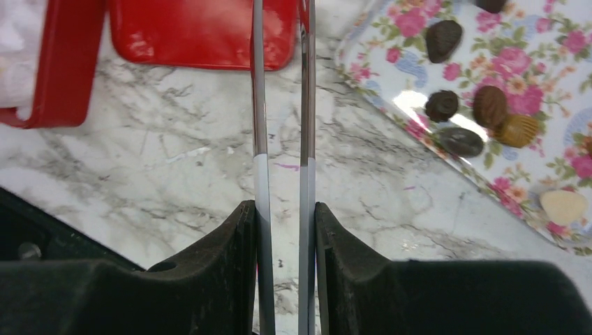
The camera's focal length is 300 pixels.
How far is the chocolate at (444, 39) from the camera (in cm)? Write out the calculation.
Real span ~ 3.3 cm
Endpoints: (444, 20), (444, 61)
Span in the image = 61 - 20 = 41 px
Distance = focal length * real span / span in the image = 300 * 3.3 / 41 = 24.1 cm
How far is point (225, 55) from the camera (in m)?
0.292
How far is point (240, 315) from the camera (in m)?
0.088
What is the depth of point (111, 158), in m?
0.332
